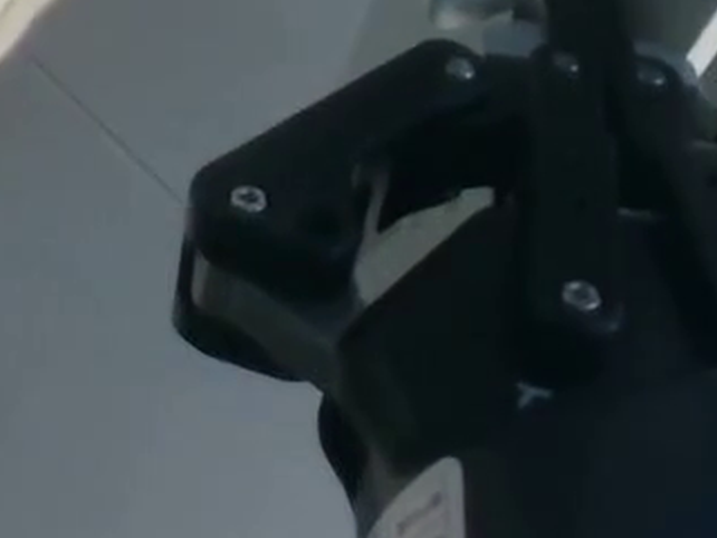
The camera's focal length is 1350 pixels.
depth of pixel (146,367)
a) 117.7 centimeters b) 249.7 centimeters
a

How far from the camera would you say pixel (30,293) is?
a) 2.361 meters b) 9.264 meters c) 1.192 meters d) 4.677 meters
c

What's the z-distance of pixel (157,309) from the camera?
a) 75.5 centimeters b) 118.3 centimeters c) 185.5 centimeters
b

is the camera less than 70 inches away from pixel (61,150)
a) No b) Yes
b

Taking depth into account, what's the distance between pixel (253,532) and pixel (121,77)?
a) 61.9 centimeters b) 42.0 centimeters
b

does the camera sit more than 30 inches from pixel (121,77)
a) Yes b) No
a

